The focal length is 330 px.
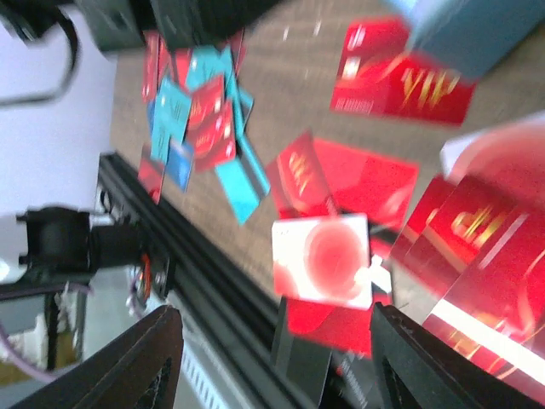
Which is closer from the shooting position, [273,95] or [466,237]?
[466,237]

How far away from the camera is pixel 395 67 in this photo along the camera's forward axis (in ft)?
0.60

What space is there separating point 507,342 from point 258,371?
0.19 m

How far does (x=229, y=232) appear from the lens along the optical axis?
31.3 cm

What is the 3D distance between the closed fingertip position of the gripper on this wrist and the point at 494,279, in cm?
11.1

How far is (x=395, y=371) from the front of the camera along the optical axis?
0.268ft

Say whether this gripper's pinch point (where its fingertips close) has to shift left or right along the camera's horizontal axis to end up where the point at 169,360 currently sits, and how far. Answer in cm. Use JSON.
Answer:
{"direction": "left", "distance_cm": 2.9}

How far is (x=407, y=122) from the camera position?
179 millimetres

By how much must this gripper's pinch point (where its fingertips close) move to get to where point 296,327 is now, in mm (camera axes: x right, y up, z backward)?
(17, -55, -147)

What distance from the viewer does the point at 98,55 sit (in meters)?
0.61

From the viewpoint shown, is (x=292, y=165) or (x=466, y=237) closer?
(x=466, y=237)

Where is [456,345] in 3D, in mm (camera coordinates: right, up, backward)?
(90, -68, -159)

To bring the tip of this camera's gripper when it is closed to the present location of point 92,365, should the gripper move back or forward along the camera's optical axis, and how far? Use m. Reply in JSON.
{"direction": "back", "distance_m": 0.035}

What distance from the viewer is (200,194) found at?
0.36m

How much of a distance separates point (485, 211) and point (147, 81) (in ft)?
1.49

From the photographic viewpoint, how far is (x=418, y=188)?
0.17 m

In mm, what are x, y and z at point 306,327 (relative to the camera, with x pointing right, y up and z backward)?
(26, -87, -234)

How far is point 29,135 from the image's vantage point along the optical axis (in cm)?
59.8

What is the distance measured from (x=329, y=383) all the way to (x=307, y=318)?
0.04 metres

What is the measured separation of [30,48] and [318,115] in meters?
0.58

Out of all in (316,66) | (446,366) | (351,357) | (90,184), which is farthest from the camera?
(90,184)

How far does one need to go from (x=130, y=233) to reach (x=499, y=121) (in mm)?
419

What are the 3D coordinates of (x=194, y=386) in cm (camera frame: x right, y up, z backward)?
(-8.3, -19.9, -36.0)

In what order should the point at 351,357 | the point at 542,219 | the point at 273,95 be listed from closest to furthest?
the point at 542,219 < the point at 351,357 < the point at 273,95

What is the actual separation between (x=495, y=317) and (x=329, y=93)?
156 mm

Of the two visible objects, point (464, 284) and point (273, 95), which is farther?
point (273, 95)

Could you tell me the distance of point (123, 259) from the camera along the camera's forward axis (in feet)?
1.42
